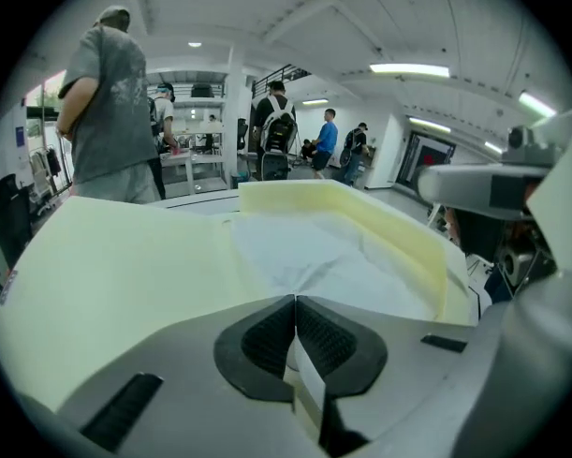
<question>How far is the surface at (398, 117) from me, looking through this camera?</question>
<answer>2.77 meters</answer>
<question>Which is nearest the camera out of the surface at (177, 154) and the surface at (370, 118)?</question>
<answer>The surface at (177, 154)</answer>
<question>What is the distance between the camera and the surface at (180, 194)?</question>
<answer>1.78 meters</answer>
